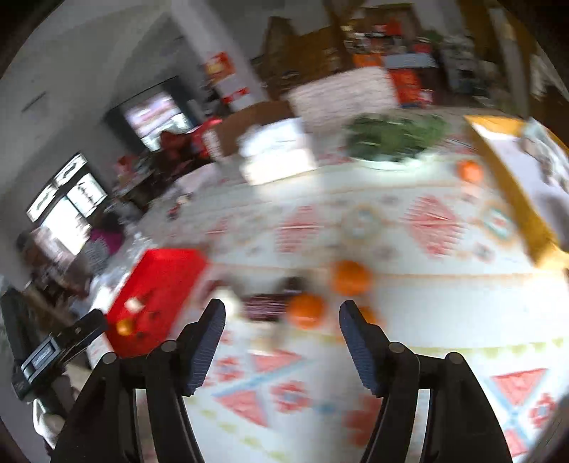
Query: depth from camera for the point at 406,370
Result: Approx. 5.8 centimetres
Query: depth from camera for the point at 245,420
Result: Approx. 15.8 centimetres
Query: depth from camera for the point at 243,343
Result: Approx. 22.3 centimetres
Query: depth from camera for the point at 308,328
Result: Approx. 19.1 centimetres
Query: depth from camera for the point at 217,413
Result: Approx. 17.2 centimetres
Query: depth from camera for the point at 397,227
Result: Approx. 23.1 centimetres
